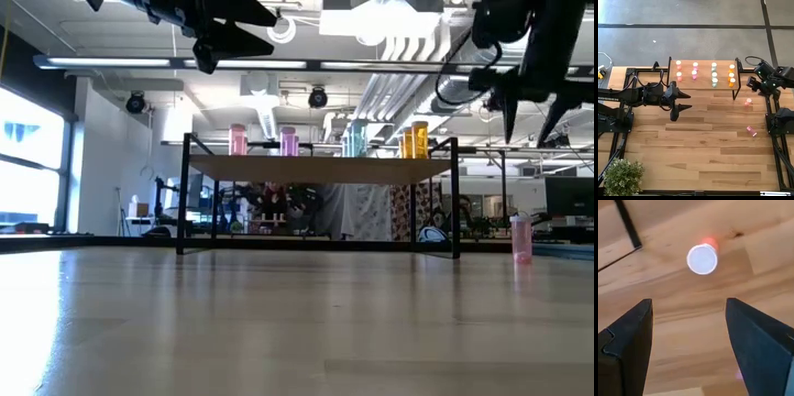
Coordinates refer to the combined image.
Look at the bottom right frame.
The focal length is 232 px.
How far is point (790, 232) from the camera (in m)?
0.240
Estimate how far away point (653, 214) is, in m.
0.271
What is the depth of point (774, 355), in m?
0.067
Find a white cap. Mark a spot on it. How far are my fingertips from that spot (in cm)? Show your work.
Where the fingertips would meet: at (693, 307), depth ≈ 10.9 cm
White cap: at (702, 258), depth ≈ 20.5 cm
Forward = object depth − fingertip depth = 20.5 − 10.9 = 9.6 cm
Right of the fingertips ≈ 1.7 cm
Down from the fingertips ≈ -2.7 cm
Total distance = √(forward² + right² + down²) = √(9.6² + 1.7² + (-2.7)²) = 10.1 cm
